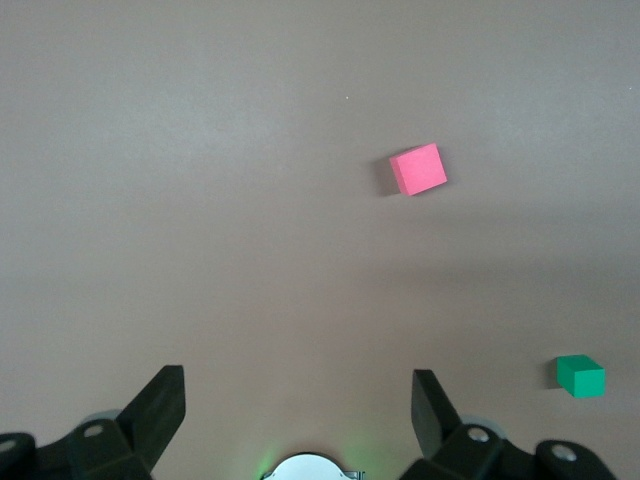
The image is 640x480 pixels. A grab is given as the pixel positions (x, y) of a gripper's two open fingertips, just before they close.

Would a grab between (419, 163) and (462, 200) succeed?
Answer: No

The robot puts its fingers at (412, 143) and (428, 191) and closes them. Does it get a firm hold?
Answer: Yes

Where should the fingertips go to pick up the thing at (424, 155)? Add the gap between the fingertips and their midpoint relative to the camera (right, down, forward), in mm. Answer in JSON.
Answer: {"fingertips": [[394, 150], [437, 188]], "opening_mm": 88, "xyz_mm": [140, -113, 584]}

